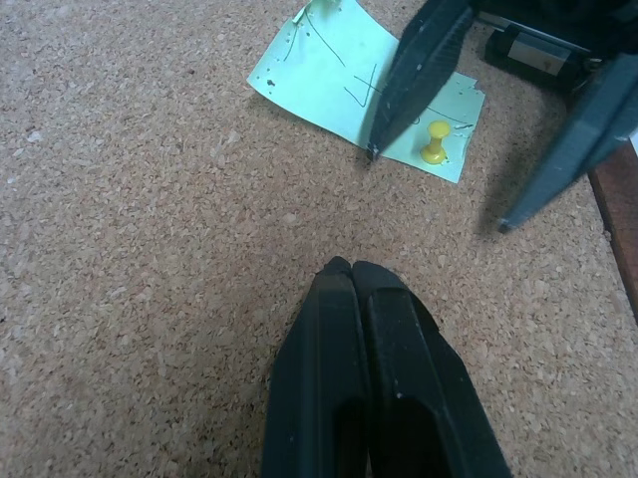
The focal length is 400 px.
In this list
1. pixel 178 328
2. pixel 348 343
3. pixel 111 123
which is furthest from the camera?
pixel 111 123

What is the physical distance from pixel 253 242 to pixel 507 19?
110mm

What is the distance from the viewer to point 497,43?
147 millimetres

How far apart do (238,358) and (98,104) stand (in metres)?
0.097

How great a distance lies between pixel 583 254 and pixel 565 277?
11 mm

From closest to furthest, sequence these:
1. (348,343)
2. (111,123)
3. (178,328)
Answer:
1. (348,343)
2. (178,328)
3. (111,123)

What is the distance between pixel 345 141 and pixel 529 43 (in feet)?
0.248

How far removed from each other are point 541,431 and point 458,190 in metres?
0.068

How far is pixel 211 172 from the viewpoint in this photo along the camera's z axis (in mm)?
117

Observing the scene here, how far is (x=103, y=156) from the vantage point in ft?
0.385

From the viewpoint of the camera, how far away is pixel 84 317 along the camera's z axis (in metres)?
0.094

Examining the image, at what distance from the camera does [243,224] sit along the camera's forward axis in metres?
0.110

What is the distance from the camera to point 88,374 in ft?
0.289

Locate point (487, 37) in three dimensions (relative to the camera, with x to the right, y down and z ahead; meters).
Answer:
(0.069, -0.084, 0.159)

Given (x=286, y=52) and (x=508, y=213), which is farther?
(x=286, y=52)

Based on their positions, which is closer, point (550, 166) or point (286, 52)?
point (550, 166)

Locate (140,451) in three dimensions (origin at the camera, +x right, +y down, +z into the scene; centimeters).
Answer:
(-3.8, 4.5, 8.2)

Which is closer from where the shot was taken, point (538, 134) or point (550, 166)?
point (550, 166)

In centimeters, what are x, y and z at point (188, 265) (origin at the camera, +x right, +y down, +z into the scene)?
(-3.4, 0.6, 10.3)

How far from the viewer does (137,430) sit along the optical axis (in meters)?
0.084

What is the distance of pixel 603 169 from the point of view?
0.417 ft

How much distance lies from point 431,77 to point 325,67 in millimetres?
39

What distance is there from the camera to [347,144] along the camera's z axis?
0.126 m
